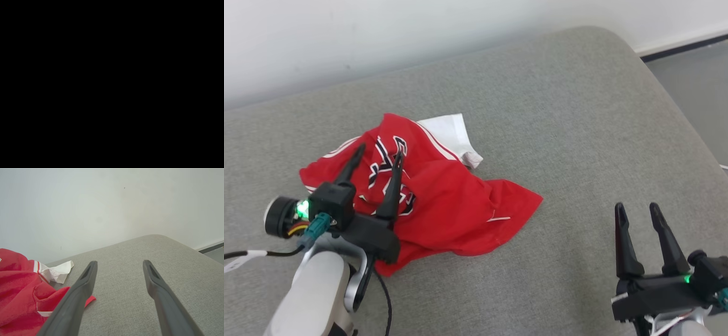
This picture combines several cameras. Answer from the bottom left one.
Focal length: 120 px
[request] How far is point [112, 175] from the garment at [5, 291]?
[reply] 55.1 centimetres
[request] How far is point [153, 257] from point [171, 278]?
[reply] 9.7 centimetres
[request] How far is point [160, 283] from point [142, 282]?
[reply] 17.7 centimetres
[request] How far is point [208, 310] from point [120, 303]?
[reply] 15.0 centimetres
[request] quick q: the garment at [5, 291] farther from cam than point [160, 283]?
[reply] Yes.
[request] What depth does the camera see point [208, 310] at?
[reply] I'd estimate 16.0 centimetres.
